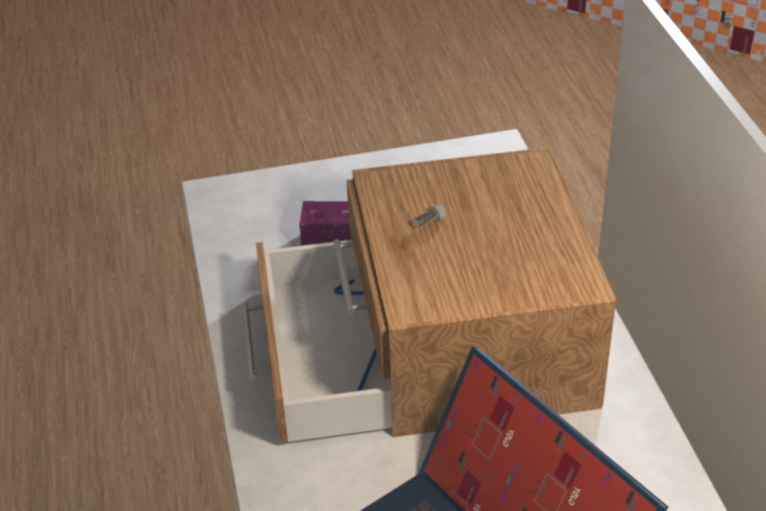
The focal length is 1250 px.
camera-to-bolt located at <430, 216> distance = 1.88 metres
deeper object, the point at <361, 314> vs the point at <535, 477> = the point at <361, 314>
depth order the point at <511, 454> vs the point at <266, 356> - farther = the point at <266, 356>
